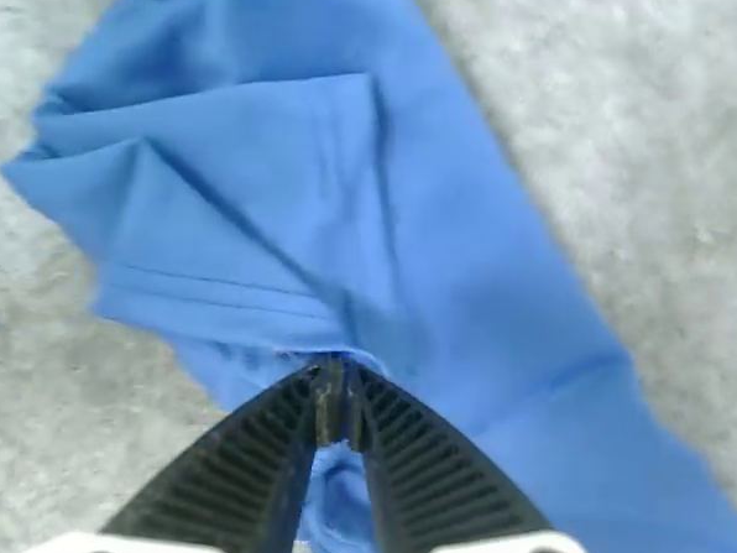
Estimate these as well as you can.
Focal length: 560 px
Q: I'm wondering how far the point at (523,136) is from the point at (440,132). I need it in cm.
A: My estimate is 3.0 cm.
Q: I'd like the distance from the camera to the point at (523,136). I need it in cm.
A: The point at (523,136) sits about 17.7 cm away.
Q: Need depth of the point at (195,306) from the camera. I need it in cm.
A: Estimated at 16.6 cm.
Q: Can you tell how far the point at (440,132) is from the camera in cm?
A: Roughly 16.6 cm.
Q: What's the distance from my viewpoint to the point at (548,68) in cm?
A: 17.0 cm or so.
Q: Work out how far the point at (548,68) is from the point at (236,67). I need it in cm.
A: approx 9.3 cm
